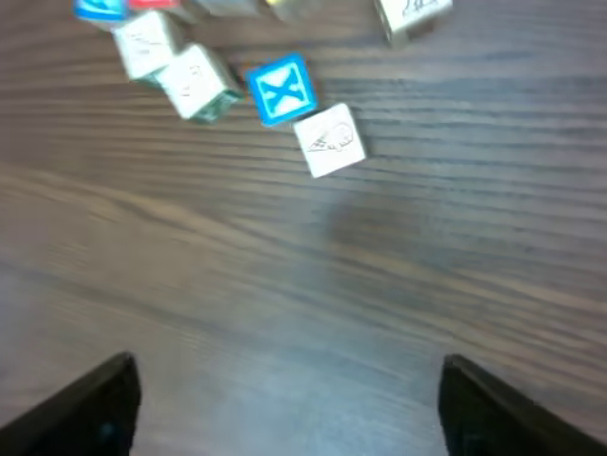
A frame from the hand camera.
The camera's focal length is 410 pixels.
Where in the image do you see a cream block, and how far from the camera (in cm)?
(330,139), 20.8 cm
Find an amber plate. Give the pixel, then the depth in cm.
No amber plate in this image
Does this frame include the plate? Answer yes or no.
No
